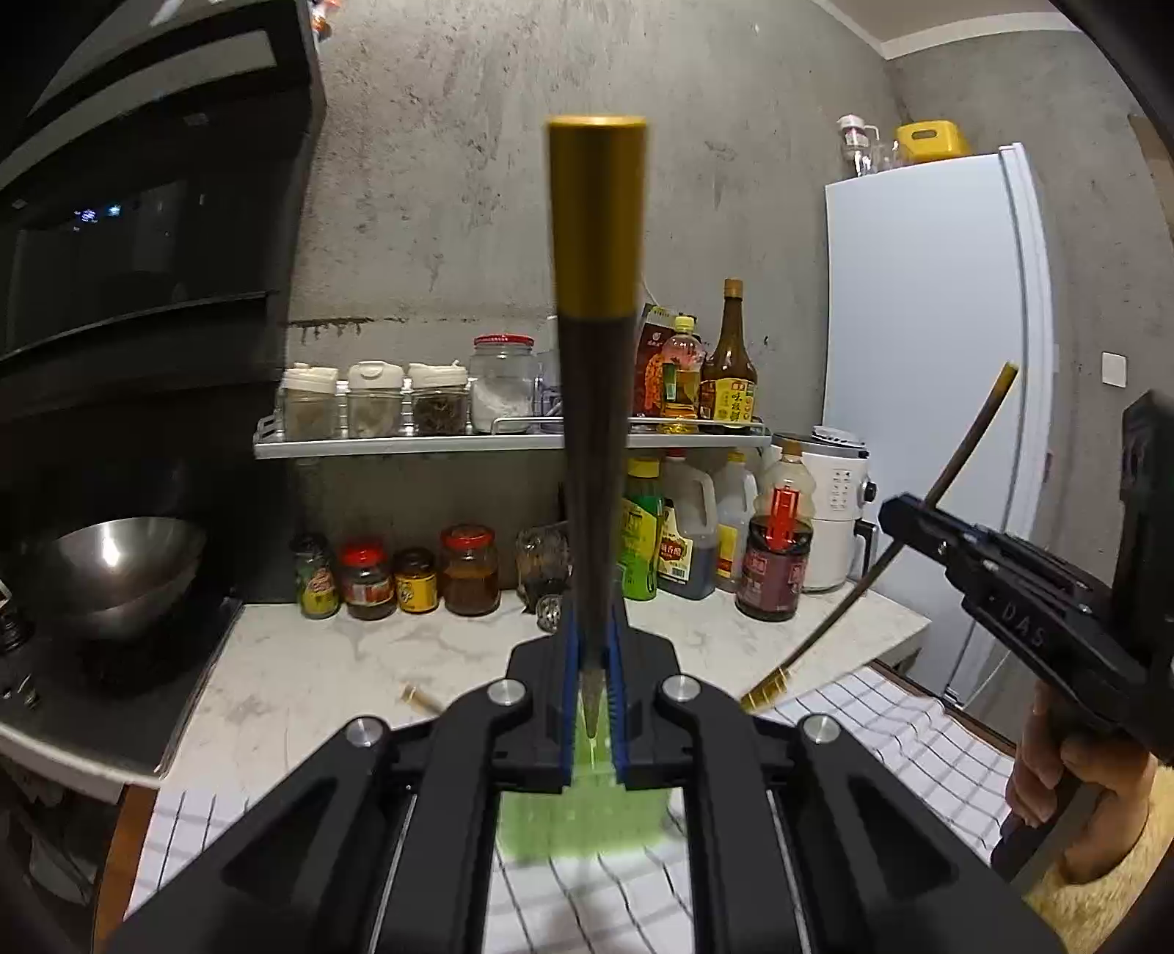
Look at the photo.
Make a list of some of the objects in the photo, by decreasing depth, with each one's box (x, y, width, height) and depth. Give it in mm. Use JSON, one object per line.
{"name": "plastic jug", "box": [713, 451, 45, 141], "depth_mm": 790}
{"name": "plastic jug", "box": [658, 450, 60, 150], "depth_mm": 761}
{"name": "green bottle", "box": [619, 459, 45, 141], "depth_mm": 734}
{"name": "white air fryer", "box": [770, 427, 106, 164], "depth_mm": 716}
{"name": "brown glass bottle", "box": [699, 278, 58, 148], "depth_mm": 702}
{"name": "cooking oil bottle", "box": [660, 315, 45, 119], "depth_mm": 674}
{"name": "glass jar", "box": [442, 524, 58, 92], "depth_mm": 665}
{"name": "glass jar", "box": [393, 547, 46, 66], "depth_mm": 656}
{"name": "glass jar", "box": [340, 539, 56, 82], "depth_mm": 612}
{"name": "glass jar", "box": [469, 333, 70, 100], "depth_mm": 599}
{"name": "glass jar", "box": [291, 534, 49, 85], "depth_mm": 594}
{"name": "glass jar", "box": [409, 363, 59, 73], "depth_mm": 573}
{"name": "glass jar", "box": [347, 360, 57, 78], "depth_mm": 534}
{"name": "glass jar", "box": [278, 363, 61, 78], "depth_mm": 496}
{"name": "green plastic container", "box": [498, 702, 172, 159], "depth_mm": 273}

